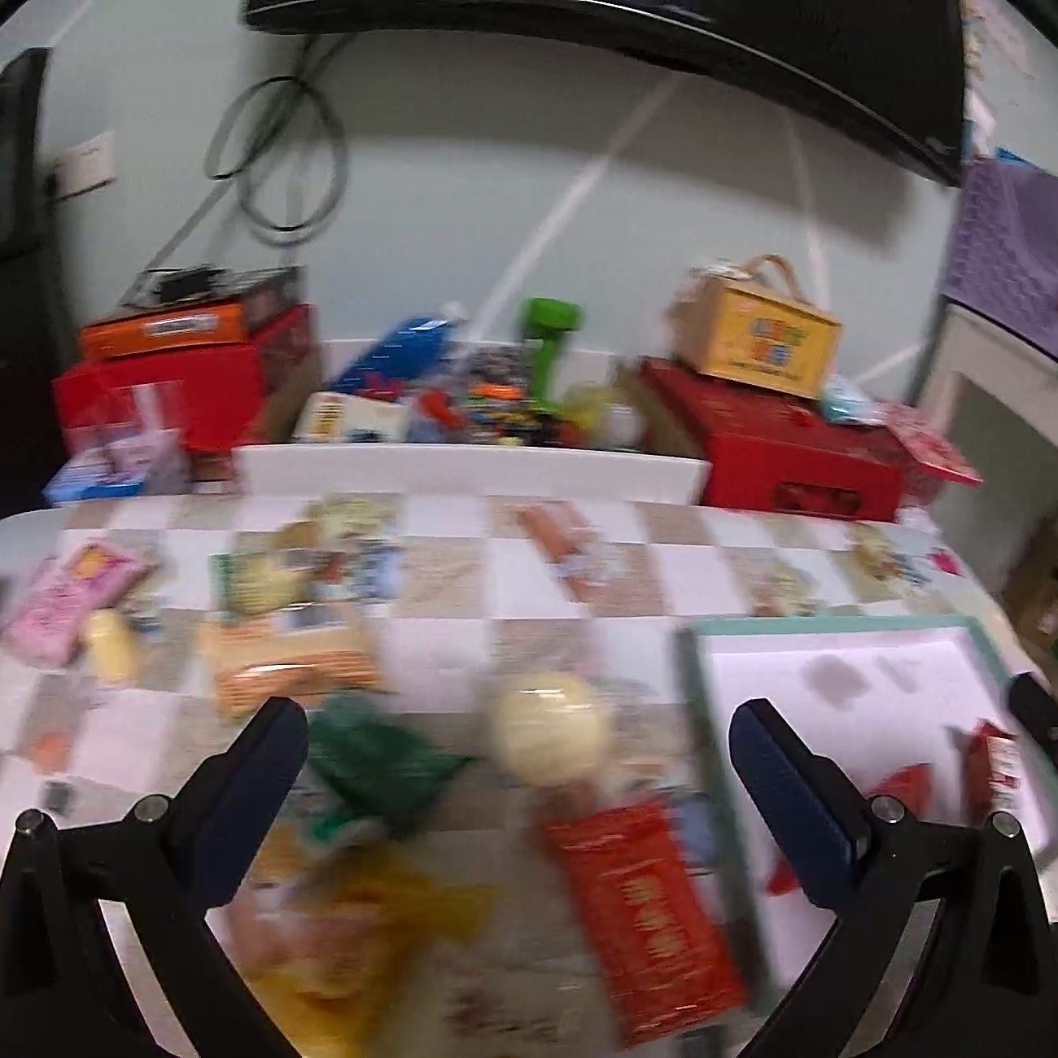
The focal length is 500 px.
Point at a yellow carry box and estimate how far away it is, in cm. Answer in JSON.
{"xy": [762, 334], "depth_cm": 53.9}
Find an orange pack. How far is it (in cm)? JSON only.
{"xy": [290, 660], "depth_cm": 22.3}
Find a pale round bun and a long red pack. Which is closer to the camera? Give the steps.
Pale round bun: at (551, 725), depth ≈ 21.4 cm
Long red pack: at (640, 896), depth ≈ 17.5 cm
Compare the depths: 17.5 < 21.4
Answer: long red pack
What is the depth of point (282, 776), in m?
0.088
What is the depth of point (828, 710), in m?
0.263
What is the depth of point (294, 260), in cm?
52.3
